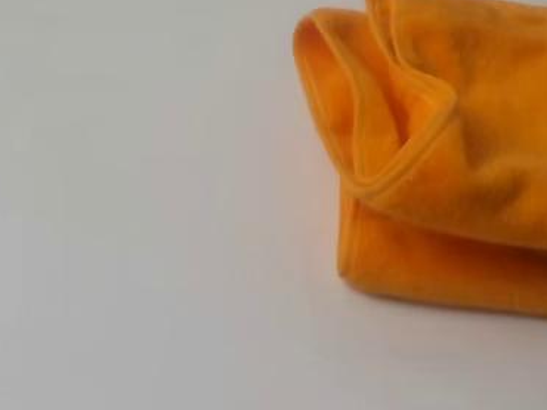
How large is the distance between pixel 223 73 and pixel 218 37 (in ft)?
0.107

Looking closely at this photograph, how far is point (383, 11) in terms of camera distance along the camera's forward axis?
487 millimetres

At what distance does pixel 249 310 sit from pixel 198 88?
6.19 inches

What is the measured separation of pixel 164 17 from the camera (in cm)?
57.3

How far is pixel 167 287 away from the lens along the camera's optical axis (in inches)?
17.37

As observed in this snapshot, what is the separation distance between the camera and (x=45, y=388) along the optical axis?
0.404m

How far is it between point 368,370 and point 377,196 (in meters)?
0.084

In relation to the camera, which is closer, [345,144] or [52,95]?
[345,144]

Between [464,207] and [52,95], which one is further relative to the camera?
[52,95]

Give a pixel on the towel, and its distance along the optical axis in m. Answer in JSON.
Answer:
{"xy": [504, 191], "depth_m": 0.392}

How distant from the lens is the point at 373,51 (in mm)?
468

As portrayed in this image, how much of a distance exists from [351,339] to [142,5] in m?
0.273

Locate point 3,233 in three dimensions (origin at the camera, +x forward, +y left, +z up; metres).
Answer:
(0.457, 0.139, -0.014)

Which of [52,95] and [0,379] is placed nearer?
[0,379]

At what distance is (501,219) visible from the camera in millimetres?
394

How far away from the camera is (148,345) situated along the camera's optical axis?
42.1cm

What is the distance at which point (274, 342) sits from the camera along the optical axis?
0.426 metres

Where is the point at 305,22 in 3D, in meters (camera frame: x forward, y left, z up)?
(0.474, -0.017, 0.096)
